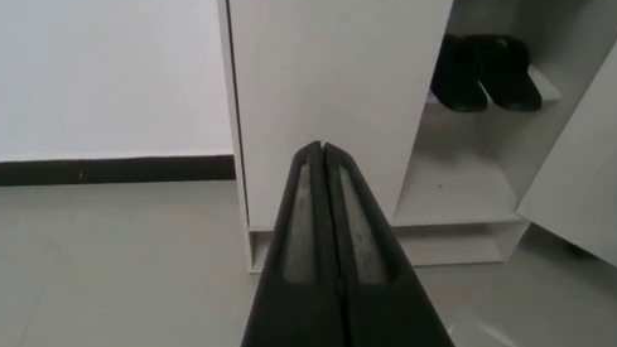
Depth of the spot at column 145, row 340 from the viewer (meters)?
0.795 m
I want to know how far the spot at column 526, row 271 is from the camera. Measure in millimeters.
957 mm
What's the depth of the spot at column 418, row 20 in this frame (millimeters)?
533 mm
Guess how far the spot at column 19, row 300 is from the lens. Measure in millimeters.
828 mm
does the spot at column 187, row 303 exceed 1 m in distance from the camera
no
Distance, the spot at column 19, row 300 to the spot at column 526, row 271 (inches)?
43.7 in
